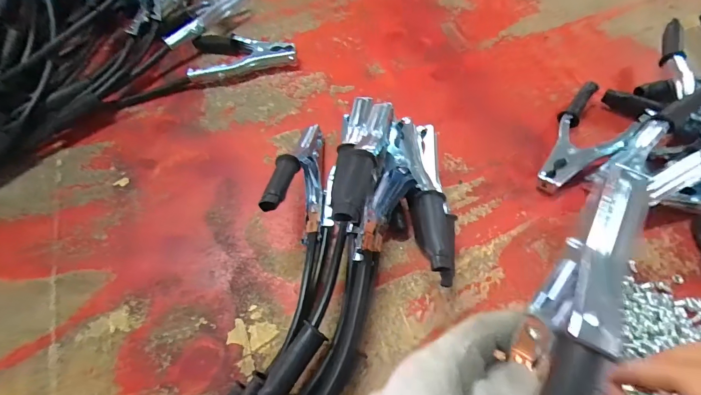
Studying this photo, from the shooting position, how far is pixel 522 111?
0.42 meters

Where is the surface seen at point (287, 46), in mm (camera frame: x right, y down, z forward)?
(-81, -196, 458)

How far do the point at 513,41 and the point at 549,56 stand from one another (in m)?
0.05

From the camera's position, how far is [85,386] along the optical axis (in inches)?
11.65

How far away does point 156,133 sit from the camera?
0.41 meters

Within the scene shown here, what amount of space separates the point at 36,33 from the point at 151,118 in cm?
25.0

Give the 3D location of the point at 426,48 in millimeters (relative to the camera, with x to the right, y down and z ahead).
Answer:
(101, -199, 470)

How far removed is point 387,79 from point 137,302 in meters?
0.37

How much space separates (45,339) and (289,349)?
231 mm

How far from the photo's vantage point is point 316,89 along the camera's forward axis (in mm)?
447

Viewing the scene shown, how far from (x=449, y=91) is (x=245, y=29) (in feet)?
0.99

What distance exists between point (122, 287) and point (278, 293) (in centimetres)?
15.0

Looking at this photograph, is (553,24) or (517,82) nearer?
(517,82)

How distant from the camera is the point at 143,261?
34.3 centimetres

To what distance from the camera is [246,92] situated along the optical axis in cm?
44.7

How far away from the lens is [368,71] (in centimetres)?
45.9

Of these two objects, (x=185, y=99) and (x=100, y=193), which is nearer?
(x=100, y=193)

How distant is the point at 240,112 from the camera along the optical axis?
0.43 m

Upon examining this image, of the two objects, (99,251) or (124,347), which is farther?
(99,251)

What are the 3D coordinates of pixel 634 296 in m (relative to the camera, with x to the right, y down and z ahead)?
(0.247, 0.086, 0.305)

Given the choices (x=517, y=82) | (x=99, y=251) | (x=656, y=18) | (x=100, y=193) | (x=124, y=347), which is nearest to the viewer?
(x=124, y=347)

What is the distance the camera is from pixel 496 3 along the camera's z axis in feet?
1.68

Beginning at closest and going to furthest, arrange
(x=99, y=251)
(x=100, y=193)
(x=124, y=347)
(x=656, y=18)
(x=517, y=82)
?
1. (x=124, y=347)
2. (x=99, y=251)
3. (x=100, y=193)
4. (x=517, y=82)
5. (x=656, y=18)
